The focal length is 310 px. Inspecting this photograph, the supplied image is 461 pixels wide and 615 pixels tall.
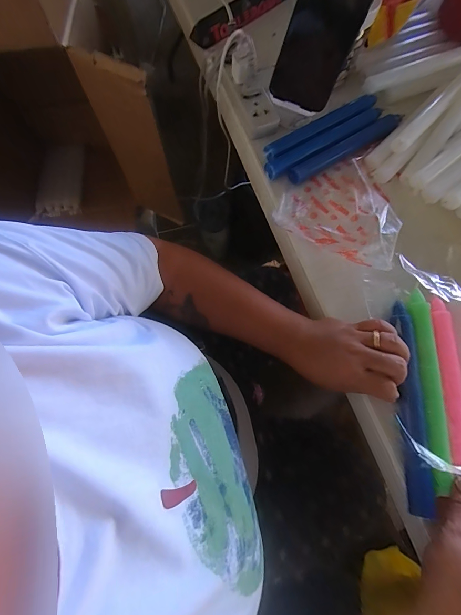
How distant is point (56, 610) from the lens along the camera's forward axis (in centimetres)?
16.2

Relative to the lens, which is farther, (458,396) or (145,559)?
(458,396)

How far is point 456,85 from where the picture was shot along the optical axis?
1.433ft

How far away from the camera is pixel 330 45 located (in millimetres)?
343

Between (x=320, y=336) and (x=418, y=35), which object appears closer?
(x=320, y=336)

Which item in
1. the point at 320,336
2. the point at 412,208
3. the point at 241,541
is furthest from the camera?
the point at 412,208

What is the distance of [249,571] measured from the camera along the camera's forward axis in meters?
0.242

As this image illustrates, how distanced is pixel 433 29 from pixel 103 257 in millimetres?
655

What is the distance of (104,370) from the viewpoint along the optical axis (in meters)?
0.207

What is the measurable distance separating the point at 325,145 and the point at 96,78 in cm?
35.6

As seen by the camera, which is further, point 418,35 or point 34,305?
point 418,35

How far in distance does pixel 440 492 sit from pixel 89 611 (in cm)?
31.5

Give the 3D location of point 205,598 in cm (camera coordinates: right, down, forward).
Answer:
(-1.6, 17.6, 20.6)

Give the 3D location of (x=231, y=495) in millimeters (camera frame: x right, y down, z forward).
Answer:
(0, 142, 252)

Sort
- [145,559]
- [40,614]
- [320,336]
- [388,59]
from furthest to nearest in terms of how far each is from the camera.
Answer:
[388,59], [320,336], [145,559], [40,614]

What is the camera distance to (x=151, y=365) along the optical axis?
0.235m

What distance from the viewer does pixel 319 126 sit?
0.421 m

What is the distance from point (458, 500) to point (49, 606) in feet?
1.087

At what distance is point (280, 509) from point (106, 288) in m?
0.382

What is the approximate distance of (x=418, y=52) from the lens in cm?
46.1

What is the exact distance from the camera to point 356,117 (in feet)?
1.412

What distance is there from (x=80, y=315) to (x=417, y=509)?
35.5 cm

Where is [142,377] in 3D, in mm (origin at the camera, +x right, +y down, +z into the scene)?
(-64, 48, 226)
